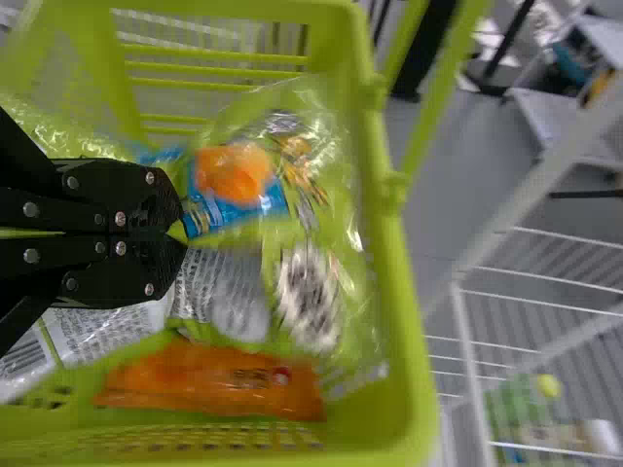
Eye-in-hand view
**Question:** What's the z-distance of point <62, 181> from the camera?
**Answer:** Roughly 11.1 cm from the viewpoint.

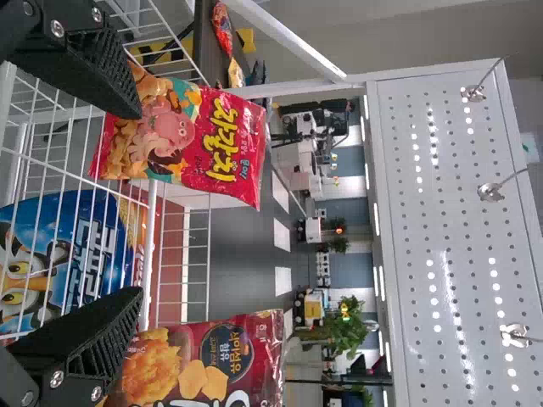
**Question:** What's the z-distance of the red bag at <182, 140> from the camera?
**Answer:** Roughly 45.1 cm from the viewpoint.

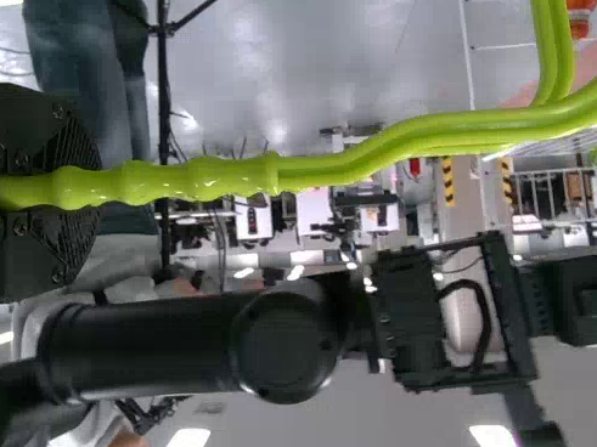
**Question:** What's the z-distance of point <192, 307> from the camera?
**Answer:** Roughly 35.6 cm from the viewpoint.

